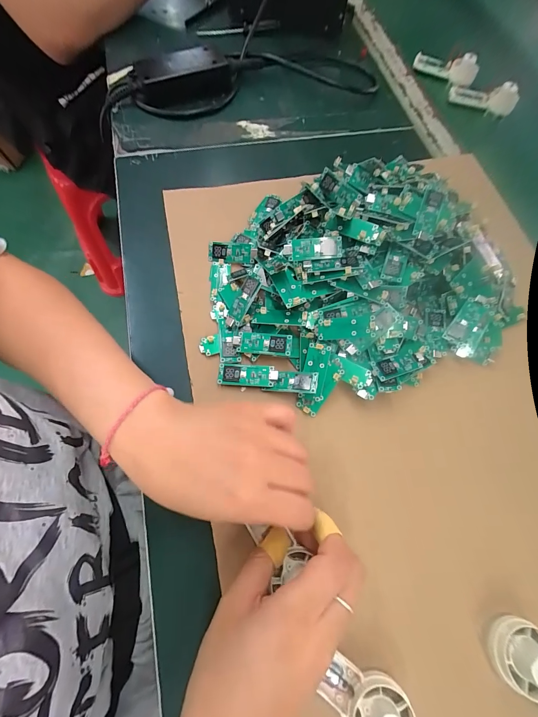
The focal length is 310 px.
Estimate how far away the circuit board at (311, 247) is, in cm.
27.5
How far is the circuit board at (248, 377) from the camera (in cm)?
26.8
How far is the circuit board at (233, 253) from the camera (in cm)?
31.2
